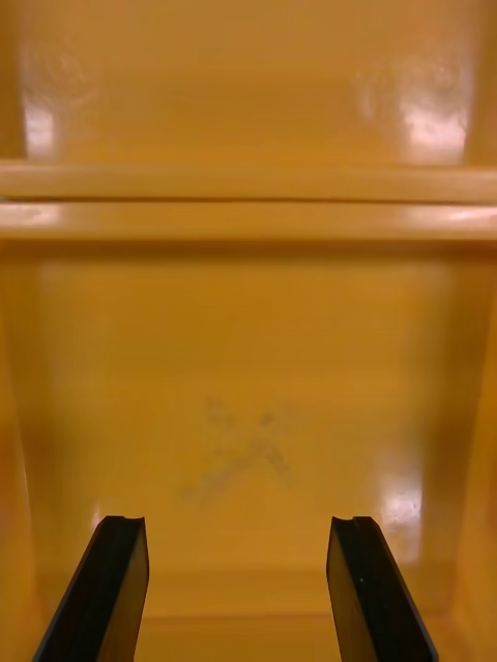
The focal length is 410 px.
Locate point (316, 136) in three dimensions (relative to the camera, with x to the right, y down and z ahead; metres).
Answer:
(0.043, -0.110, 0.229)

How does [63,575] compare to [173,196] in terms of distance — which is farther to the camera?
[63,575]

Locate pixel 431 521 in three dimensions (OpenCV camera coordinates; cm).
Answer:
(13.6, 13.6, 28.7)

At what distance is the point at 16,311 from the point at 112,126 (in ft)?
0.400

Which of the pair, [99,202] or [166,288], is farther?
[166,288]

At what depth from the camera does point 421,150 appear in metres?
0.234

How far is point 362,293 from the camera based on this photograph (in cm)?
25.0

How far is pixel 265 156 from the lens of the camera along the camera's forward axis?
23.0 cm

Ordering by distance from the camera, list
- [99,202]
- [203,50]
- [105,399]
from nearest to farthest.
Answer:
[99,202]
[203,50]
[105,399]

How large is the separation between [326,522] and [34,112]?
0.314 metres

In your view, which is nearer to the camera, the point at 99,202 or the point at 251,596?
the point at 99,202

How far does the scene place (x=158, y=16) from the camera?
21.3cm

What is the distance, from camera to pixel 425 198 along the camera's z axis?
0.578ft

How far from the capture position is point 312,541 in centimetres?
28.6

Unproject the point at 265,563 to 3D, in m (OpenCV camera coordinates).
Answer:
(0.018, 0.166, 0.289)

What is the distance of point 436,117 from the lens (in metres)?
0.230

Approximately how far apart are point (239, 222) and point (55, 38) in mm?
150

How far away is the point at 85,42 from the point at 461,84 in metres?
0.207

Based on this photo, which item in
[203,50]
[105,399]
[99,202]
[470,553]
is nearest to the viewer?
[99,202]

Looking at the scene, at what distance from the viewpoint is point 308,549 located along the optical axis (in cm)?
28.8

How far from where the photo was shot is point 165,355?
253 mm

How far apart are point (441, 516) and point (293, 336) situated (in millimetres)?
172

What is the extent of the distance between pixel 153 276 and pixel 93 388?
81mm
